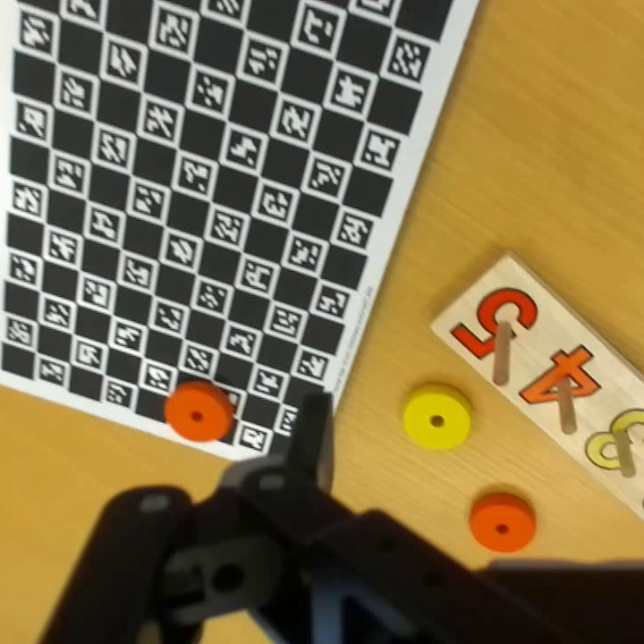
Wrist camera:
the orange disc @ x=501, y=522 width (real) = 3.7 cm.
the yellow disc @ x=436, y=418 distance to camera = 35.3 cm.
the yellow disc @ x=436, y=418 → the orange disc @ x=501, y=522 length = 7.3 cm.
